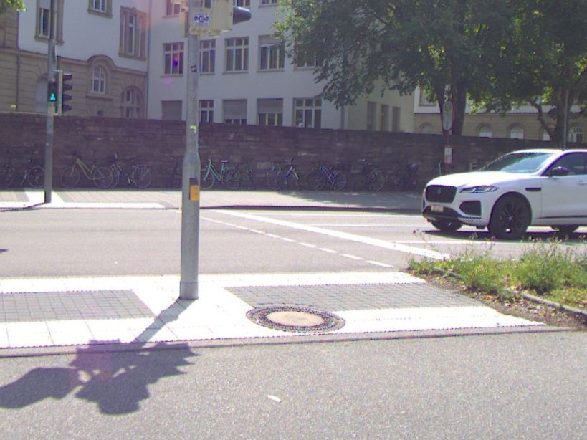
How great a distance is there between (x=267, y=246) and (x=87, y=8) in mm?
33475

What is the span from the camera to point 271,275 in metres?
7.31

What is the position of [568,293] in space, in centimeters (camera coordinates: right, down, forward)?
(239, 61, 701)

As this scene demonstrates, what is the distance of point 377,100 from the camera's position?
43.0 metres

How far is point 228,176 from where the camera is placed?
981 inches

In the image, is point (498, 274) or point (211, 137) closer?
point (498, 274)

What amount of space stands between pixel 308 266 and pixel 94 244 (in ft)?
9.77

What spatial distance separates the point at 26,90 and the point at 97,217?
24935 mm

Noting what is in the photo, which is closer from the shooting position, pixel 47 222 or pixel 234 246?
pixel 234 246

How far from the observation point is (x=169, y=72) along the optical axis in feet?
140

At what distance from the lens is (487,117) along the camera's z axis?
7656 centimetres

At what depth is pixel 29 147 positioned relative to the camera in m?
21.1

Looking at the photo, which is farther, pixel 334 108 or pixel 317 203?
pixel 334 108

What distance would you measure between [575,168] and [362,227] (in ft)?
13.7

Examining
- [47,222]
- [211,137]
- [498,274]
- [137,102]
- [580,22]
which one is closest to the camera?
[498,274]

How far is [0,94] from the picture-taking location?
3362 cm

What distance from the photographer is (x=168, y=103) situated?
4333cm

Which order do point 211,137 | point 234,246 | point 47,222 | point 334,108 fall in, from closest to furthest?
point 234,246, point 47,222, point 211,137, point 334,108

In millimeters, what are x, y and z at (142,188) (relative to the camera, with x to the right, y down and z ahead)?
(-4605, -888, 21354)

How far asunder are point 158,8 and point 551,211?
111 feet

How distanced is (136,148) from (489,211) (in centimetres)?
1309

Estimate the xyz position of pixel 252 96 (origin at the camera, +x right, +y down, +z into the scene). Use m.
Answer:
(-2.36, -6.80, 40.39)

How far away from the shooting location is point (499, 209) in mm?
13716
